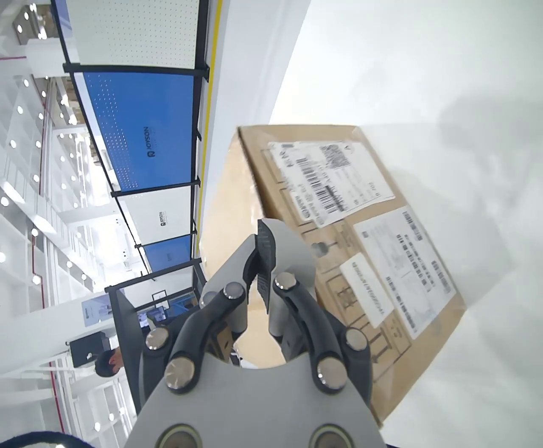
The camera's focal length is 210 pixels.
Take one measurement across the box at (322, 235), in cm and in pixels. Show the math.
True size ≈ 25.4 cm
Edge pixels: (227, 154), (445, 341)
Size in pixels = √((445 − 227)² + (341 − 154)²) = 287 px
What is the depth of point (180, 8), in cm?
129.8
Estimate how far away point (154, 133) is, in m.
2.041
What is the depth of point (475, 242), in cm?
17.9
